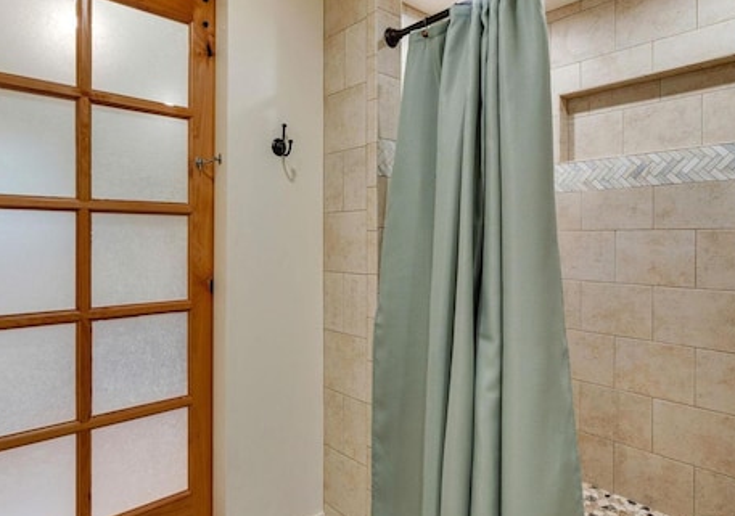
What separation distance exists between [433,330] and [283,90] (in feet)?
3.59

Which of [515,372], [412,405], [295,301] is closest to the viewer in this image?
[515,372]

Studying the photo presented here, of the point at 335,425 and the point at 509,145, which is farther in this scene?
the point at 335,425

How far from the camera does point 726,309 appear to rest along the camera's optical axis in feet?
6.15

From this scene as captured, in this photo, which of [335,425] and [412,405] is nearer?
[412,405]

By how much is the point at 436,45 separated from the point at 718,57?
129 centimetres

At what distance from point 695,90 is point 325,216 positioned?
5.57ft

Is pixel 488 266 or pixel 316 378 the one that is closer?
pixel 488 266

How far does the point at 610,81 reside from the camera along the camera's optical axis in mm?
2215

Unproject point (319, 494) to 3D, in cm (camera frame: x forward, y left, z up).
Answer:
(190, 20, -98)

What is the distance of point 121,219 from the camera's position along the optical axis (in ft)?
4.99

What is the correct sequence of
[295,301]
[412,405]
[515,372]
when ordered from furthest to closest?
[295,301], [412,405], [515,372]

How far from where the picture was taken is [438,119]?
4.82ft

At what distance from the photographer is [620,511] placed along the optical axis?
2.07 metres

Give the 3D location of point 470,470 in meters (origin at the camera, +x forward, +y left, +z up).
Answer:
(1.28, -0.29, -0.59)

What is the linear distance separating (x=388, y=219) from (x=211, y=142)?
2.37 ft

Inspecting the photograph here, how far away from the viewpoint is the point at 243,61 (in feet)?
5.50

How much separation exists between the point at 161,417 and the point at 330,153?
117 cm

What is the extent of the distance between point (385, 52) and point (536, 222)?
92cm

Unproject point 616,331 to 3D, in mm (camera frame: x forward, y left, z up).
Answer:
(2196, -1195, -355)

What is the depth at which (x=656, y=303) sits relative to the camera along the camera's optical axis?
81.3 inches

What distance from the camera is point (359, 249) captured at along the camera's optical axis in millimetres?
1743

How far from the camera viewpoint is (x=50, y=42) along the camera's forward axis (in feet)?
4.54
